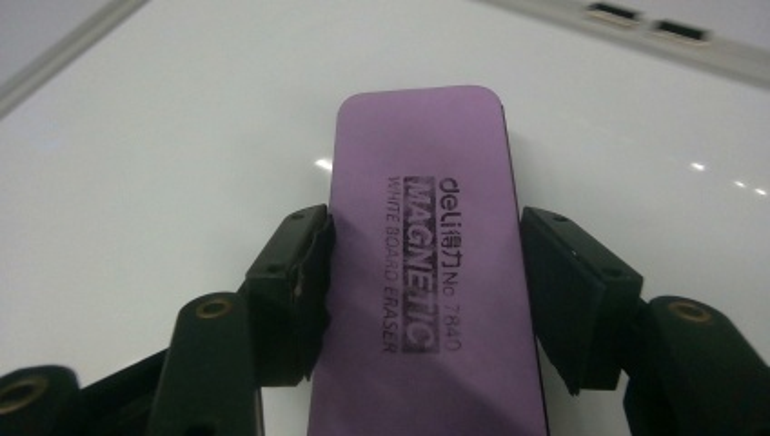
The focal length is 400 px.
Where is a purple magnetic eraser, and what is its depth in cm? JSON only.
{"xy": [425, 367], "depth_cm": 7.8}
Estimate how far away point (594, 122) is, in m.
0.145
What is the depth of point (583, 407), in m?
0.102
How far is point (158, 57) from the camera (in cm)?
18.9
